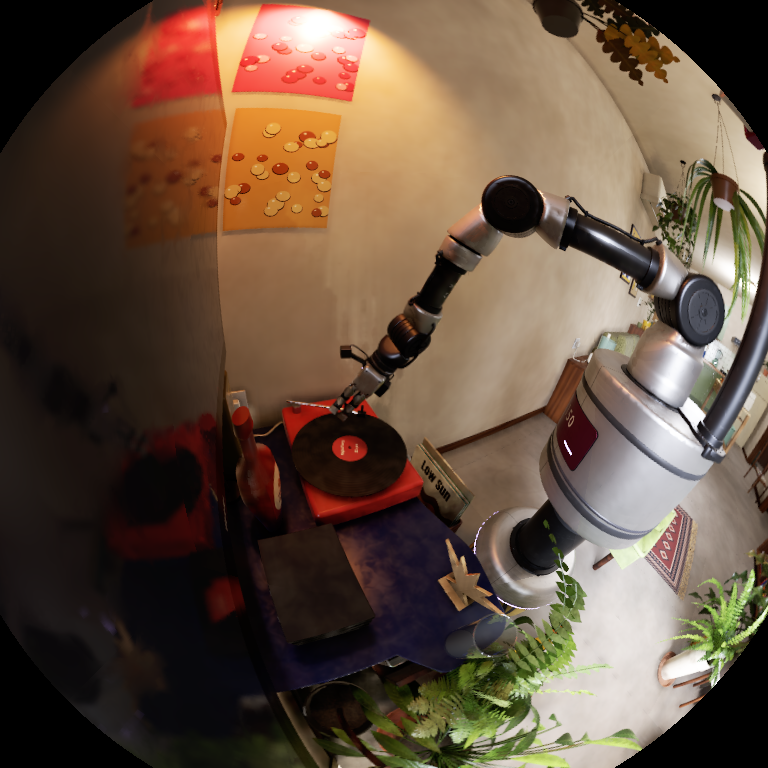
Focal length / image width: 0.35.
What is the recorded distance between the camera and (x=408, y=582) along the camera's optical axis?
18.47 inches

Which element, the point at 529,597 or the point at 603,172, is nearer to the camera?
the point at 529,597

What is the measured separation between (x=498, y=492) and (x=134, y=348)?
4.823 feet

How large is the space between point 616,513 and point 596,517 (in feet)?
0.126

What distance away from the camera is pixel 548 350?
57.15 inches

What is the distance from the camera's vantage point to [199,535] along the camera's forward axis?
13.4cm

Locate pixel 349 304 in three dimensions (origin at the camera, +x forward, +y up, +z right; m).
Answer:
(0.746, 0.228, -0.099)

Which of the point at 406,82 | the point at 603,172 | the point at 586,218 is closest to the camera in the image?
the point at 586,218

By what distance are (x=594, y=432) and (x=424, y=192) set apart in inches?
28.98

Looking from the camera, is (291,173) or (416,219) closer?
(291,173)

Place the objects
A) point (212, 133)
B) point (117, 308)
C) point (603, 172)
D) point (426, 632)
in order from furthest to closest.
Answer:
point (603, 172) → point (426, 632) → point (212, 133) → point (117, 308)

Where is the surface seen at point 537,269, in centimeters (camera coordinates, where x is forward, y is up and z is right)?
(102.5, 52.6, 70.6)

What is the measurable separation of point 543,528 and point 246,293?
3.076ft

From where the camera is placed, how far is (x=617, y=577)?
2.397ft

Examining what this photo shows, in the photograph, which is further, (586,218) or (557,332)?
(557,332)

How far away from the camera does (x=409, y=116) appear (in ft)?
1.573

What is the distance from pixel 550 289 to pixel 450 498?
3.675ft

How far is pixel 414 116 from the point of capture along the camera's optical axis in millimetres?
483

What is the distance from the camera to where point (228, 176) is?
0.410m

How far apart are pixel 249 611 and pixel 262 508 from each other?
0.239 m

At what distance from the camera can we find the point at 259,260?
0.564m

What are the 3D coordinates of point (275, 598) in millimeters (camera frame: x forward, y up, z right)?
(314, -347, -175)

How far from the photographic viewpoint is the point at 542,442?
1.607m
